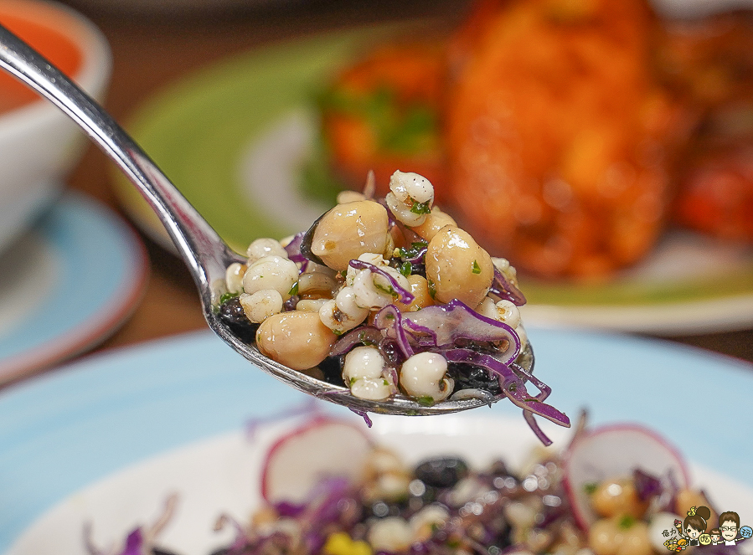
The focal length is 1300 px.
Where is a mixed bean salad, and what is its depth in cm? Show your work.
Pixel: (387, 304)
Endpoints: (234, 264), (528, 344)
Apparent size = √((528 − 234)² + (344 − 264)²) = 305 px
True size ≈ 5.2 cm
Depth = focal length × true size / apparent size = 1300 × 5.2 / 305 = 22.2 cm
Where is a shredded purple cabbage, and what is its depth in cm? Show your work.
Pixel: (461, 327)
Endpoints: (403, 314), (519, 341)
Apparent size = √((519 − 403)² + (341 − 314)²) = 119 px
True size ≈ 2.0 cm
Depth = focal length × true size / apparent size = 1300 × 2.0 / 119 = 21.8 cm
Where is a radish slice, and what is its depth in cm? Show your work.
Pixel: (616, 463)
Endpoints: (564, 480), (673, 446)
Apparent size = √((673 − 564)² + (480 − 446)²) = 114 px
True size ≈ 2.4 cm
Depth = focal length × true size / apparent size = 1300 × 2.4 / 114 = 27.4 cm
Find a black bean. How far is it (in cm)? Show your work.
Pixel: (441, 471)
Endpoints: (415, 474), (467, 469)
Apparent size = √((467 − 415)² + (474 − 469)²) = 52 px
True size ≈ 1.1 cm
Depth = focal length × true size / apparent size = 1300 × 1.1 / 52 = 27.5 cm
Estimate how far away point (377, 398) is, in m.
0.218
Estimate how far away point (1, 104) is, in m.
0.374
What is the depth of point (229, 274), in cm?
24.6
